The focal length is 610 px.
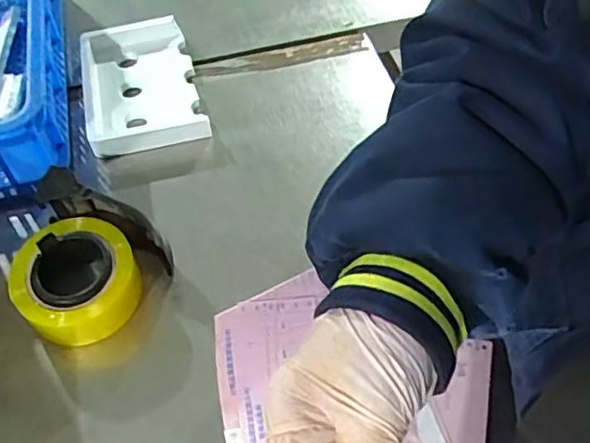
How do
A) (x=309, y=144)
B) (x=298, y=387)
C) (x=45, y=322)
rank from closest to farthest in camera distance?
(x=298, y=387)
(x=45, y=322)
(x=309, y=144)

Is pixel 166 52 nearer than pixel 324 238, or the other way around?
pixel 324 238

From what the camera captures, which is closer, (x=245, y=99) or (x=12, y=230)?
(x=12, y=230)

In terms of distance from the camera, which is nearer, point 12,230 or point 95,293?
point 95,293

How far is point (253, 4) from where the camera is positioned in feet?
2.62

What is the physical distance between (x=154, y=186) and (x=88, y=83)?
174 millimetres

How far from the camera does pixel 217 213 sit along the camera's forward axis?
2.023ft

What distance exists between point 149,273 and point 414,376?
0.39 metres

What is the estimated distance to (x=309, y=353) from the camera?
0.895 feet

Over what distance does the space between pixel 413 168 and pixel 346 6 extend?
578mm

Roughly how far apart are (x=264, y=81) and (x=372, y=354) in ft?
1.70

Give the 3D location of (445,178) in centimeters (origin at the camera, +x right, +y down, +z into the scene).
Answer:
(6.9, -2.0, 28.6)

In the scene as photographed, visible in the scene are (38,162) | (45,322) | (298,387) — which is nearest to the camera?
(298,387)

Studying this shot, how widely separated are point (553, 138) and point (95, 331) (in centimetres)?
38.6

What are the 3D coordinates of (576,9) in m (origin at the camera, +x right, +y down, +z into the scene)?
(0.092, -0.070, 0.211)

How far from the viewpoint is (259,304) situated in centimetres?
50.2

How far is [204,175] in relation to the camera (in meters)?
0.64

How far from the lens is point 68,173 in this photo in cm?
56.7

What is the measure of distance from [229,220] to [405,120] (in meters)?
0.33

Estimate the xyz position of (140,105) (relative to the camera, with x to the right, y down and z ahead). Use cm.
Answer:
(-17.7, -13.2, 68.4)

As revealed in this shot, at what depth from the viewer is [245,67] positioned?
0.74m

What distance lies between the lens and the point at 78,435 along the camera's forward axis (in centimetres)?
47.8

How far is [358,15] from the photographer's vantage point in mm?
801
